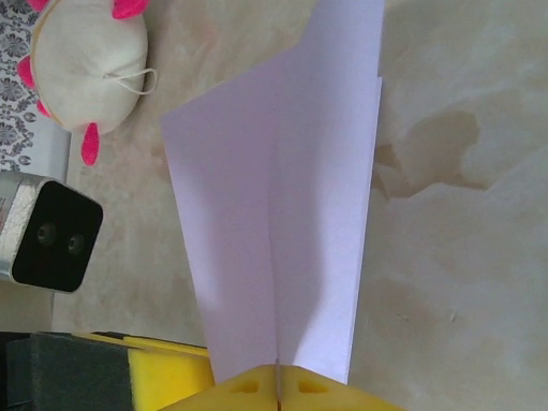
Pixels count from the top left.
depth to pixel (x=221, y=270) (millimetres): 127
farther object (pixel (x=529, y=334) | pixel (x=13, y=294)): pixel (x=13, y=294)
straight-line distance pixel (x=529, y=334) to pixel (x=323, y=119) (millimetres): 82
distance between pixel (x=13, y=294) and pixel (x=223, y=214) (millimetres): 105
